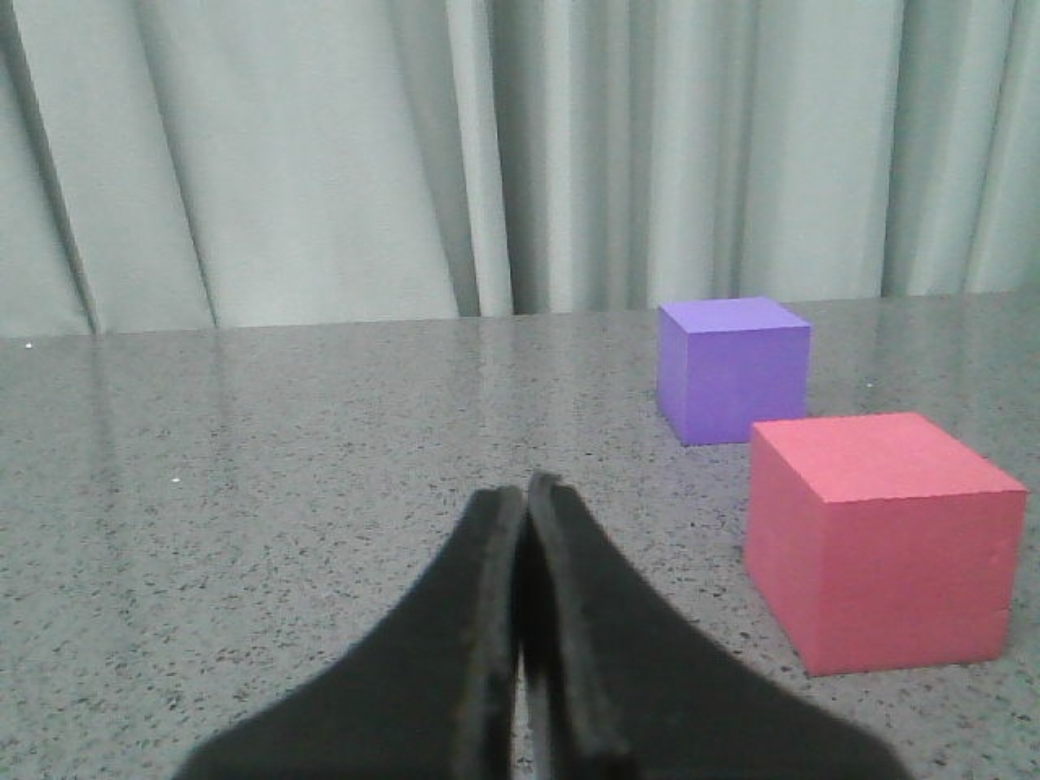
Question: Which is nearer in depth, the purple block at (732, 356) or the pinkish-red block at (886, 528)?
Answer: pinkish-red block

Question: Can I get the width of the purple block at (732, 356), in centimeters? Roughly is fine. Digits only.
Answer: 8

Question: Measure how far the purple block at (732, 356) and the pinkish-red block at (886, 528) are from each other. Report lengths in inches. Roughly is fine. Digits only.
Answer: 7

